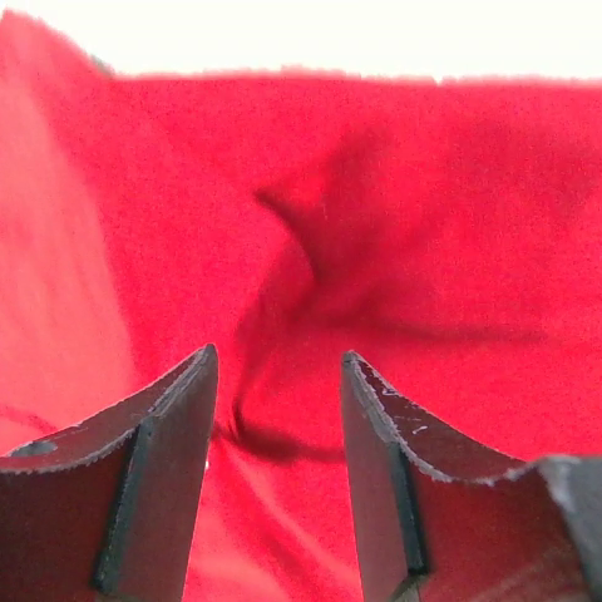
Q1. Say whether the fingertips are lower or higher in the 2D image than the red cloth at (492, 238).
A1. lower

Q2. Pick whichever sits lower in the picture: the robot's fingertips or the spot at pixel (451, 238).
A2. the robot's fingertips

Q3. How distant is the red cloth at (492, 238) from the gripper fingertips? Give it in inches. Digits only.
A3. 3.5

